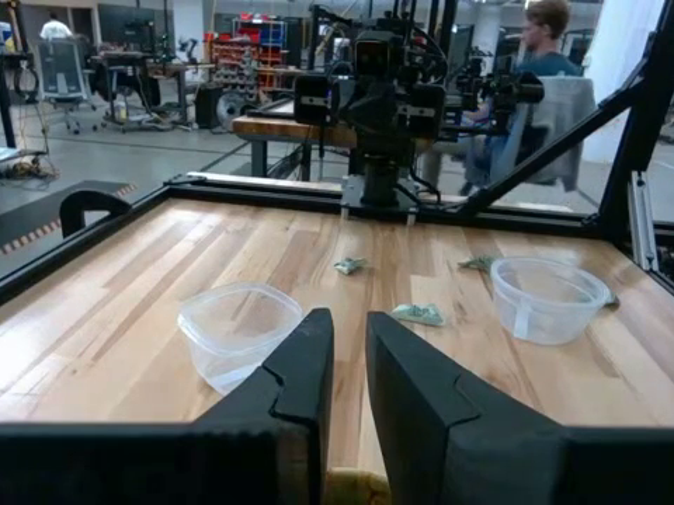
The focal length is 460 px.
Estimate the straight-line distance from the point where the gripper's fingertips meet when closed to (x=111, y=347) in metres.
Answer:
0.358

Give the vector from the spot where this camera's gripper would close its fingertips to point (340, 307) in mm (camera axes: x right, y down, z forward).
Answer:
(-1, 39, 378)

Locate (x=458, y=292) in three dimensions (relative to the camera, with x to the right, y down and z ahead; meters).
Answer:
(0.141, 0.047, 0.540)

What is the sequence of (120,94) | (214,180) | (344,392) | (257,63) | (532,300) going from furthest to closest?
(120,94) > (257,63) > (214,180) > (532,300) > (344,392)

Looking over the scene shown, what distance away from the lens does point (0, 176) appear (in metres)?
3.638

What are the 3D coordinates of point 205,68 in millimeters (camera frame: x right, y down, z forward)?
(-1327, -1860, 4516)

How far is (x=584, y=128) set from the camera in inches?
26.68

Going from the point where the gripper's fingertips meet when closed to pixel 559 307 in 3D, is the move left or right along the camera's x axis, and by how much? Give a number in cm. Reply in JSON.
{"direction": "right", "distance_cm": 19.8}

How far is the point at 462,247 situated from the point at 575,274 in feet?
0.652

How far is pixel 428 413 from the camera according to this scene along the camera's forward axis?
0.066 m

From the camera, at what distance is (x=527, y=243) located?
70.3cm

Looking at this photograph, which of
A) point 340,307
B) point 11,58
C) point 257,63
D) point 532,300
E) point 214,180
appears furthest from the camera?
point 257,63

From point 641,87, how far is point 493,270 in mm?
400

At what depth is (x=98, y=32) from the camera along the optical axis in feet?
14.966

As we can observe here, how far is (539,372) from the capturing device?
1.341 feet

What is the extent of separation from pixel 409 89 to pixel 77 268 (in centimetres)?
45.4

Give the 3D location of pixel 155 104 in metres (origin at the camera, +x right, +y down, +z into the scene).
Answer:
(-2.061, -1.676, 5.036)

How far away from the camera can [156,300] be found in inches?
18.57

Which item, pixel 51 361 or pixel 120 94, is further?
pixel 120 94

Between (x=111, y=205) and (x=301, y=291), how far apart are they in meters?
0.339

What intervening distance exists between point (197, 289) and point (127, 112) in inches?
203.04

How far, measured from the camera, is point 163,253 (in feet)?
1.916

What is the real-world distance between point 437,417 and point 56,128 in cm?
613.6

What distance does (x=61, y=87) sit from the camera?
4.187 metres

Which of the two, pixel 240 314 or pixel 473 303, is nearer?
pixel 240 314

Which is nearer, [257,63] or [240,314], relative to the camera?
[240,314]

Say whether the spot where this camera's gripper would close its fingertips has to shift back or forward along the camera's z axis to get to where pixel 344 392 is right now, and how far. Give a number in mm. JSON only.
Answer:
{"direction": "forward", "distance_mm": 255}
